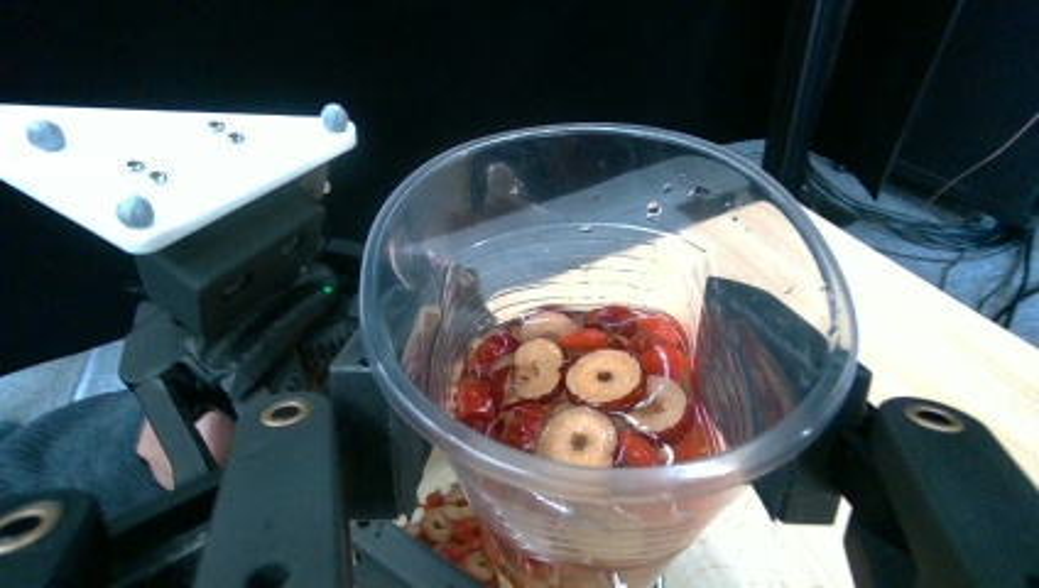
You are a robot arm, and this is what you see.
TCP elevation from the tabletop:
266 mm
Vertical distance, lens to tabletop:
347 mm
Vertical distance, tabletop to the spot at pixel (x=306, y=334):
235 mm
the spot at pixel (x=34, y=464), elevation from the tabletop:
172 mm
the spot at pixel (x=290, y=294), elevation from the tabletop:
245 mm
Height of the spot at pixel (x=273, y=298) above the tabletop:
247 mm
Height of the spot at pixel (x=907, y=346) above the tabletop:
0 mm
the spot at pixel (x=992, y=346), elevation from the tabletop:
0 mm
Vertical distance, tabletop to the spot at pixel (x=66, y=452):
174 mm
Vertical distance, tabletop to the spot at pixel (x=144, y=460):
180 mm
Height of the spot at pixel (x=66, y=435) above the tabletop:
176 mm
